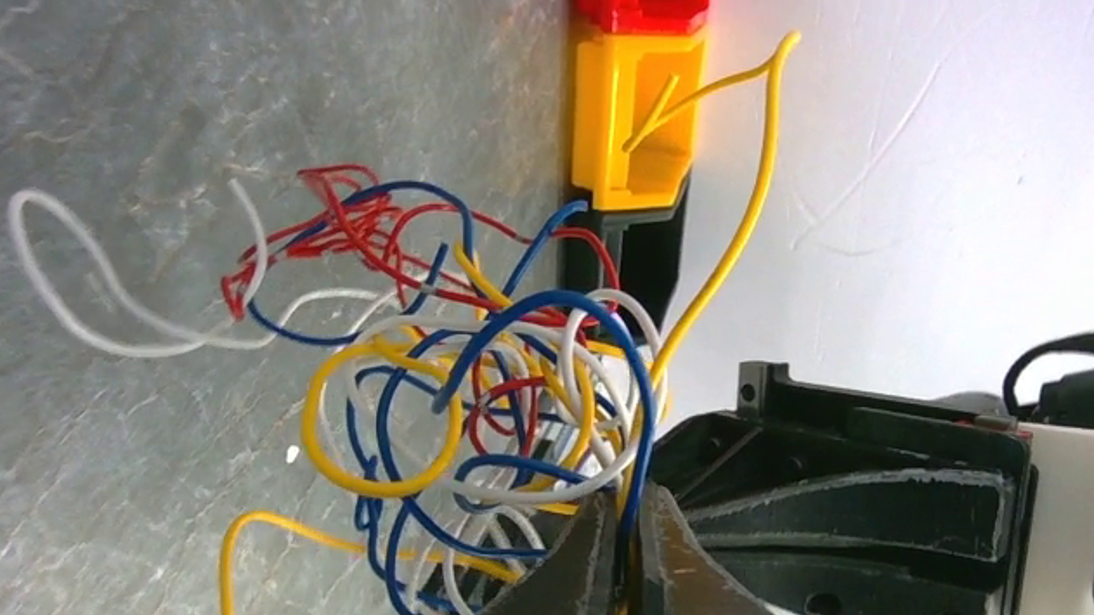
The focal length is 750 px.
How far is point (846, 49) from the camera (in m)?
0.63
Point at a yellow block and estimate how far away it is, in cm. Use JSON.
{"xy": [628, 64], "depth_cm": 51.1}
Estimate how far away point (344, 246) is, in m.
0.28
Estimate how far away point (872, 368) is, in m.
0.78
